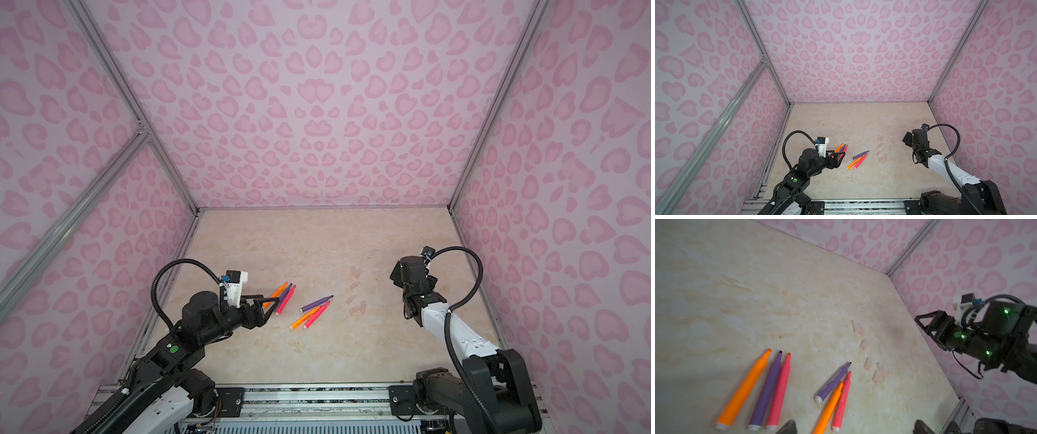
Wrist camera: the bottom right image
TCP to the pen caps @ (868, 364) along tool axis	27.2 cm.
L/R of the pen caps @ (868, 364) w.r.t. gripper	Right.
